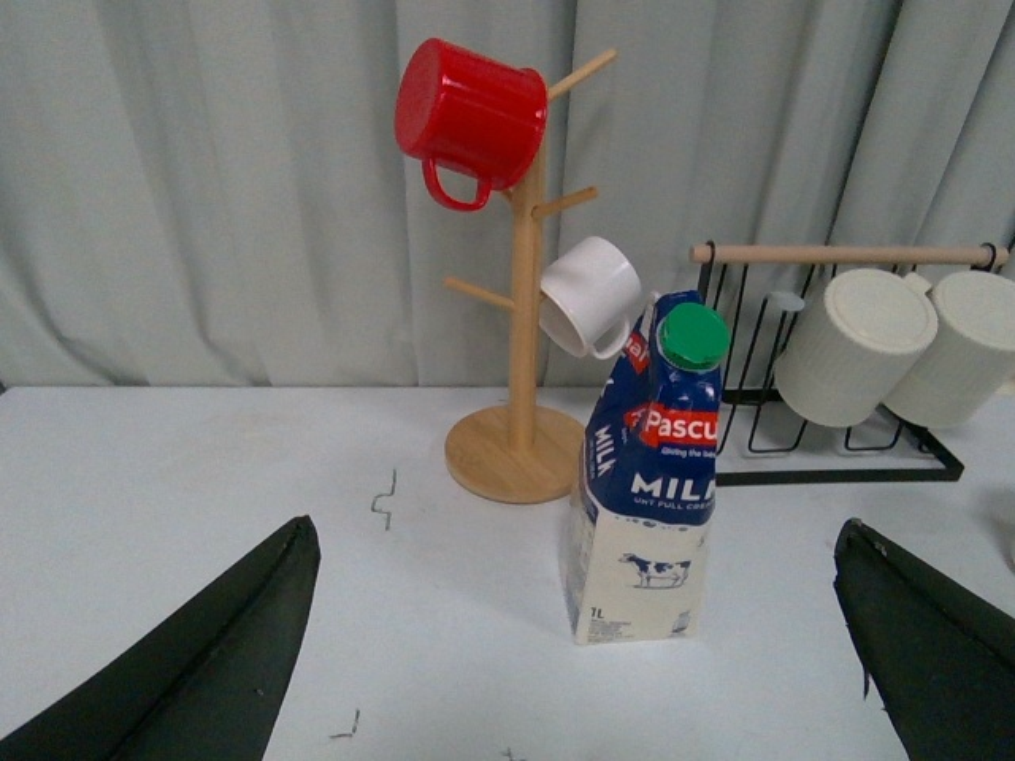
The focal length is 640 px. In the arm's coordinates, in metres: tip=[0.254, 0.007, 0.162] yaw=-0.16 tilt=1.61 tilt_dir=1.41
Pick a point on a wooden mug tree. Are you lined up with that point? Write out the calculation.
Wooden mug tree: at (524, 363)
Where the gripper would land if lowered vertically: below the picture
Offset right in the picture: about 0.012 m
Offset up in the picture: about 0.354 m
Picture right, in the arm's axes = (cos(yaw), sin(yaw)) = (cos(-0.16), sin(-0.16)) = (0.987, -0.159)
Picture up, in the arm's axes = (-sin(yaw), cos(yaw)) = (0.159, 0.987)
Move = offset right * picture right + offset up * picture up = 0.012 * (0.987, -0.159) + 0.354 * (0.159, 0.987) = (0.068, 0.347) m
Goal = tip + move = (0.254, 0.007) + (0.068, 0.347) = (0.322, 0.354) m
Distance to move = sqrt(0.068^2 + 0.347^2) = 0.354 m
Lined up (within 0.02 m)? 0.354 >= 0.02, so no
